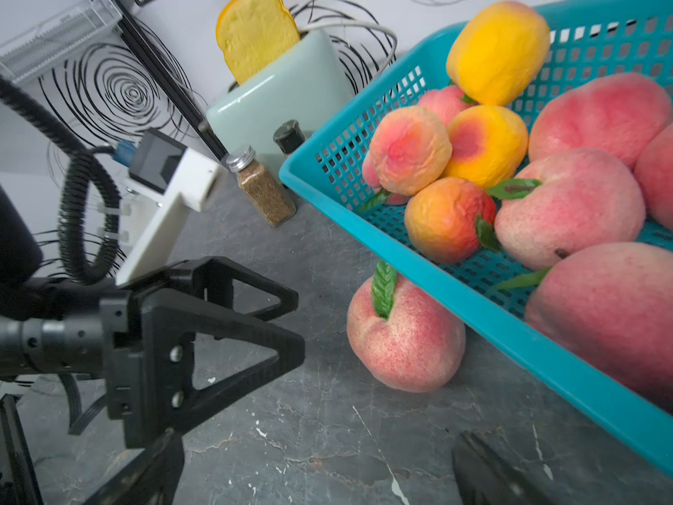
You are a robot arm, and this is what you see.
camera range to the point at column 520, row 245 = 20 cm.
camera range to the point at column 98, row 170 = 15 cm.
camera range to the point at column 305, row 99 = 43 cm.
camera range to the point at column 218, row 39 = 37 cm.
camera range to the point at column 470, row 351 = 22 cm.
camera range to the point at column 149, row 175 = 16 cm.
